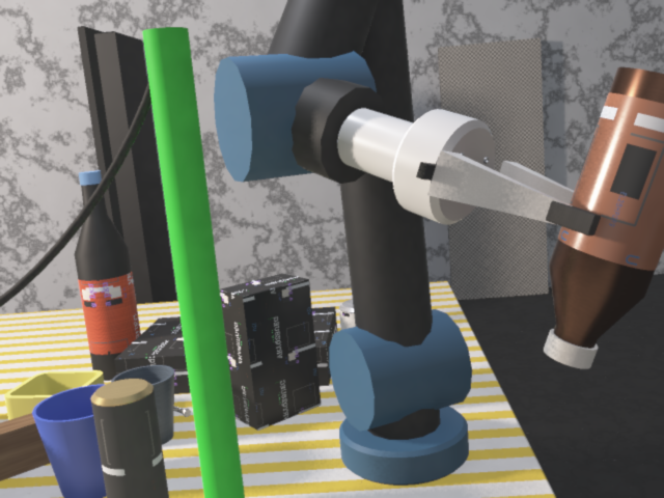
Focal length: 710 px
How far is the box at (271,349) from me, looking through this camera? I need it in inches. Approx. 32.3 inches.
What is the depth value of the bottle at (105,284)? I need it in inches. Approx. 39.6 inches.
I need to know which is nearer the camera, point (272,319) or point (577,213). Point (577,213).
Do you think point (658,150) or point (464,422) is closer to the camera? Point (658,150).
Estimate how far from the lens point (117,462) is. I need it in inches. Approx. 23.8 inches.
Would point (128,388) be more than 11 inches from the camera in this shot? Yes.
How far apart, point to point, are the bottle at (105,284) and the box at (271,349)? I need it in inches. Approx. 12.5 inches.
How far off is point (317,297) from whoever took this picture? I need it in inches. Approx. 54.8 inches.
